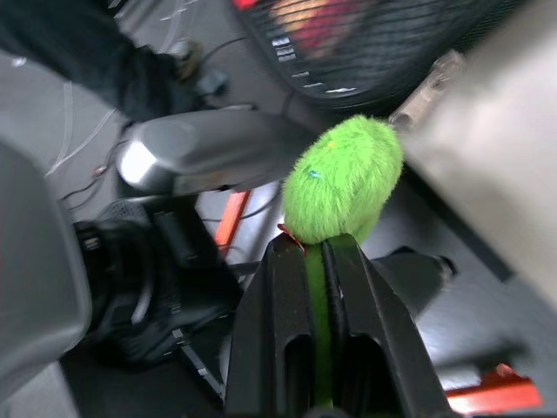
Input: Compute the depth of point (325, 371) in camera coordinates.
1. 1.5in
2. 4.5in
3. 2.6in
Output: 3
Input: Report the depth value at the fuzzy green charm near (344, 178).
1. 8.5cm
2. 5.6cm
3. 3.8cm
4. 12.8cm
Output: 1
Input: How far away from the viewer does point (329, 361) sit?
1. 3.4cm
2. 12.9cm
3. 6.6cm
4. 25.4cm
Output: 3
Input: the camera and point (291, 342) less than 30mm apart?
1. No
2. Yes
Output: 1
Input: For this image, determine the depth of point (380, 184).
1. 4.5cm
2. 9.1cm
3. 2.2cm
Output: 2
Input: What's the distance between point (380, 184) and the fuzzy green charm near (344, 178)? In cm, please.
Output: 1.3cm.
